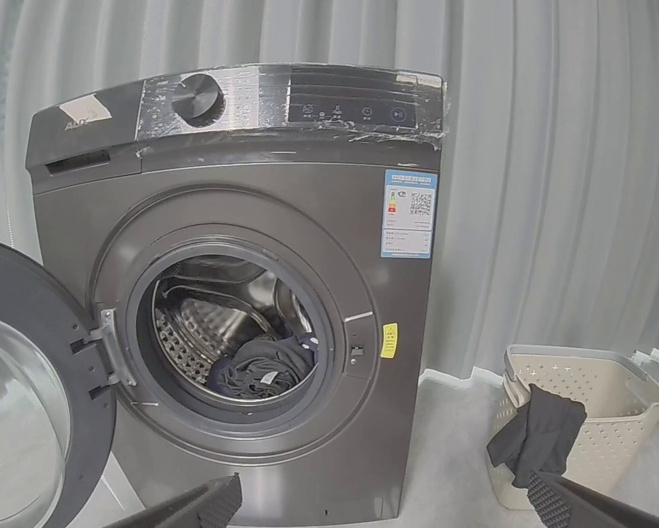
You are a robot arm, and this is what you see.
In this picture, how far from the camera is the washing machine at (261, 190)? [inches] Tell me briefly. -> 14.9 inches, roughly.
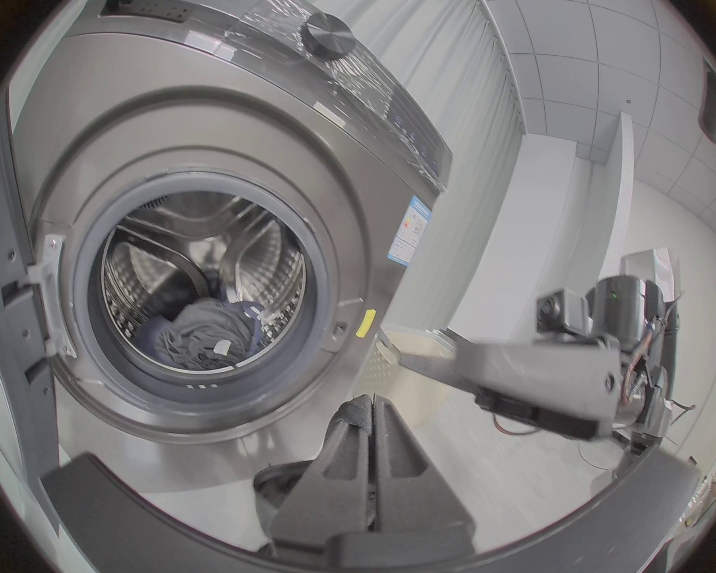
In this picture, how far from the camera is the garment at (206, 336)? [inches] Tell me briefly. -> 12.7 inches, roughly.
